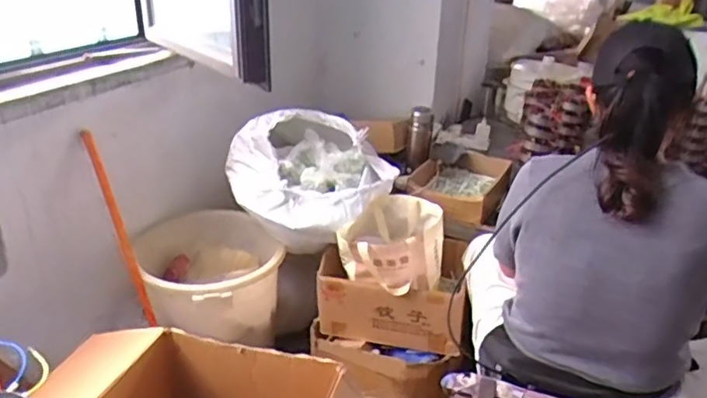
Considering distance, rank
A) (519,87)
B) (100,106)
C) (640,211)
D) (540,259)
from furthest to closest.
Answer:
(519,87)
(100,106)
(540,259)
(640,211)

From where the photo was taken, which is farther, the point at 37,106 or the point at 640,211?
the point at 37,106

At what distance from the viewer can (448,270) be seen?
5.365ft

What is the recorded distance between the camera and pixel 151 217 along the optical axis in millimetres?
1788

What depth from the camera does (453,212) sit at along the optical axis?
152.9 centimetres

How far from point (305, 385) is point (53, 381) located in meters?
0.557

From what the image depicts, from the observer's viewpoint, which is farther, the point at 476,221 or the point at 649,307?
the point at 476,221

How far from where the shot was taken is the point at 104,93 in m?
1.458

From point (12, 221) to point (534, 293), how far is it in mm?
1083

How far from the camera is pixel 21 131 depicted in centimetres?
128.4

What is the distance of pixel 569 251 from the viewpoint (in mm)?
1044

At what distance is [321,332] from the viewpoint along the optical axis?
1.558m

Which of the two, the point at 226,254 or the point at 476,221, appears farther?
the point at 226,254

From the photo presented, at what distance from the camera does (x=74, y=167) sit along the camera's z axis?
1.399 metres

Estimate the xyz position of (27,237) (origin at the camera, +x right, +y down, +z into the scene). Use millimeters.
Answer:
(-720, 85, 1314)

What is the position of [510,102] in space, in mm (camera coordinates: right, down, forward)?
(593, -366, 2251)

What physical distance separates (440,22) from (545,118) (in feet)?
2.067

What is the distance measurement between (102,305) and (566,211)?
1.080 meters

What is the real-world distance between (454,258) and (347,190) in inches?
14.39

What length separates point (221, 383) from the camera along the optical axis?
1253 millimetres

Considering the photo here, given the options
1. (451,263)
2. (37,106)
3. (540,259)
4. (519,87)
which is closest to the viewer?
(540,259)

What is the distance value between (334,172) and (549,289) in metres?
0.712

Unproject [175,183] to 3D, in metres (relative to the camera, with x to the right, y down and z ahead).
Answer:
(-0.541, -0.046, 1.806)
